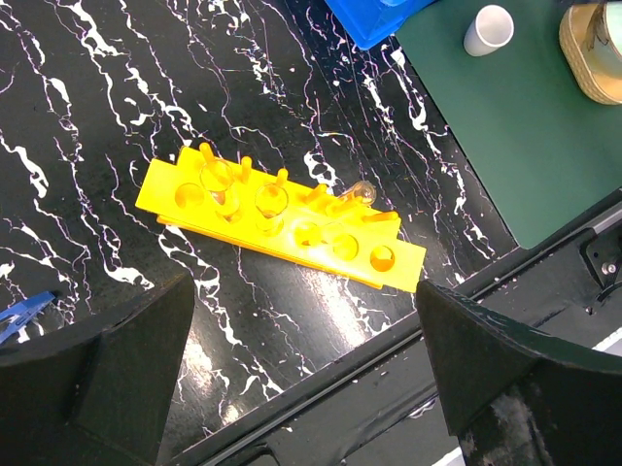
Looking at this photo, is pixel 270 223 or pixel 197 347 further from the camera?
pixel 197 347

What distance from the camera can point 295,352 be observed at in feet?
1.25

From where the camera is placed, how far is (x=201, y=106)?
381 millimetres

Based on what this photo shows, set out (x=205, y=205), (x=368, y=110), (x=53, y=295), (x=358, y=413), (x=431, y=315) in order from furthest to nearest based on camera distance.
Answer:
(x=368, y=110), (x=358, y=413), (x=53, y=295), (x=205, y=205), (x=431, y=315)

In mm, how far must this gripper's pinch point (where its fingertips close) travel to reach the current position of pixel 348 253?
157

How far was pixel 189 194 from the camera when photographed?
284mm

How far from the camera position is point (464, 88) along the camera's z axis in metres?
0.43

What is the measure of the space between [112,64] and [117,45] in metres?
0.02

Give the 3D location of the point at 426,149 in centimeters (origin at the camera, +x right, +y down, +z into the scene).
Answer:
(12.6, -9.6, 42.0)

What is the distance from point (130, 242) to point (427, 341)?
0.31 m

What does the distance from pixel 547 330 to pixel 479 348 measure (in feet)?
1.33

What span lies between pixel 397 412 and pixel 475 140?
31.1cm

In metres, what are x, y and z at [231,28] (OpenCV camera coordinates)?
(-0.084, -0.217, 0.392)

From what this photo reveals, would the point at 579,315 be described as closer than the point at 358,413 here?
No

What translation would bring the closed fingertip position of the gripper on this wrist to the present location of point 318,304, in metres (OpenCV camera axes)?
(0.008, 0.050, 0.238)

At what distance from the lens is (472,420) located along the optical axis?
0.329ft

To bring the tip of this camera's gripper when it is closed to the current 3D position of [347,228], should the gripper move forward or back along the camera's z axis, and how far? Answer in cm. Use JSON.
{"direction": "forward", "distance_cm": 15.4}

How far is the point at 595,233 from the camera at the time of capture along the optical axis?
446mm

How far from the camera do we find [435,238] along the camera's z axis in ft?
1.36

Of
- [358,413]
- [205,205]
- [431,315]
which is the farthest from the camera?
[358,413]

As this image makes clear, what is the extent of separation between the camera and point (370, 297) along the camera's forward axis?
0.40m

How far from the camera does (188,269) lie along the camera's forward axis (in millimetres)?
368

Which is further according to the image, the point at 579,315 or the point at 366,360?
the point at 579,315

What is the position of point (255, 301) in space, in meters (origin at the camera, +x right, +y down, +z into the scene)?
(-0.057, 0.065, 0.377)

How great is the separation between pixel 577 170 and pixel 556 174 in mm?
30

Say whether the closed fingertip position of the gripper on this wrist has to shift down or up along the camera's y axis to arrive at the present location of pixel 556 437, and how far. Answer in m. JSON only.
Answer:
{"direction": "down", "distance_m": 0.017}

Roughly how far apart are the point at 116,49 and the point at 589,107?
1.772 ft
